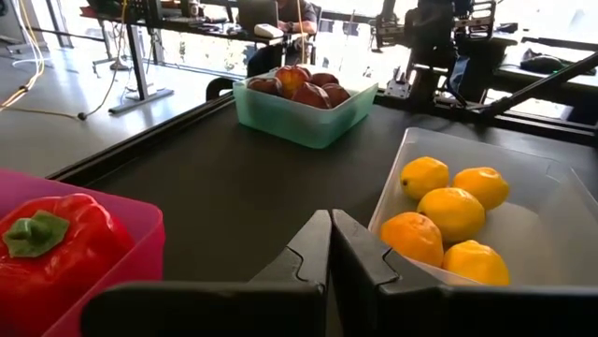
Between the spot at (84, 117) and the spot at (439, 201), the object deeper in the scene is the spot at (84, 117).
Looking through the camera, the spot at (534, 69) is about 0.893 m away.
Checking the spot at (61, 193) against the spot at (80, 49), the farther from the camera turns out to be the spot at (80, 49).
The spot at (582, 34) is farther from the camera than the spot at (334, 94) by 2.314 m.
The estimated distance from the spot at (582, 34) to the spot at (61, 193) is 4.075 m.
